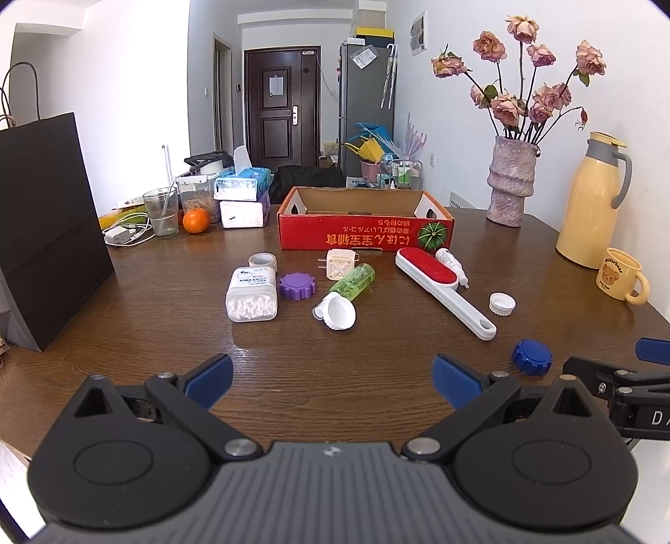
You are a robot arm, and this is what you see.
the orange at [195, 220] depth estimate = 651 mm
depth diff the purple cap at [297, 286] - the white cotton-swab box at [252, 293] = 62 mm
the yellow thermos at [591, 205] observed depth = 511 mm
which farther the white plug at [340, 263] vs the blue cap at [532, 356] = The white plug
the open red cardboard box at [364, 238] camera range = 575 mm
